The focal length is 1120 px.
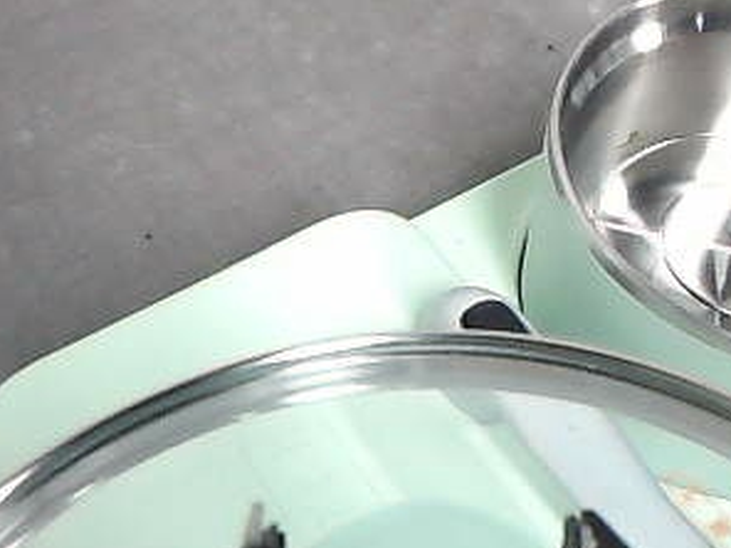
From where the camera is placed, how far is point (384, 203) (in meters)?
0.511

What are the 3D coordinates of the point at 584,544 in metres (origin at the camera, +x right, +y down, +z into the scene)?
(0.022, 0.027, 0.110)

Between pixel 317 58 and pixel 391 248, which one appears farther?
pixel 317 58

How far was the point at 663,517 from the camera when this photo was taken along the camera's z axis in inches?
11.55

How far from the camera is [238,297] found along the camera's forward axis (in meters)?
0.375

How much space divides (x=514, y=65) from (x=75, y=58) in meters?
0.216

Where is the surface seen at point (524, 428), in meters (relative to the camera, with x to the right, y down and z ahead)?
(0.045, 0.043, 0.311)

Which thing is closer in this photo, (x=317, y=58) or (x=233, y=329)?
(x=233, y=329)

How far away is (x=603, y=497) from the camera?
0.298 m

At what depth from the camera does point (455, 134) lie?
53.6 centimetres

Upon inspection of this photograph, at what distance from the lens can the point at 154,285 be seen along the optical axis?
0.483m

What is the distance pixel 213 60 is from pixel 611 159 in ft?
0.821

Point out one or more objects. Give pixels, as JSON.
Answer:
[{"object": "flat mint plate", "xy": [339, 317]}, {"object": "glass lid", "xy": [117, 514]}]

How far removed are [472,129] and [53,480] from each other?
1.312ft

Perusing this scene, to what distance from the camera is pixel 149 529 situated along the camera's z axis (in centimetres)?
32.9

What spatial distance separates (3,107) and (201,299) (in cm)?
21.7

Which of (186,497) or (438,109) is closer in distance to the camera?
(186,497)

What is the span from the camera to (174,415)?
17.0cm
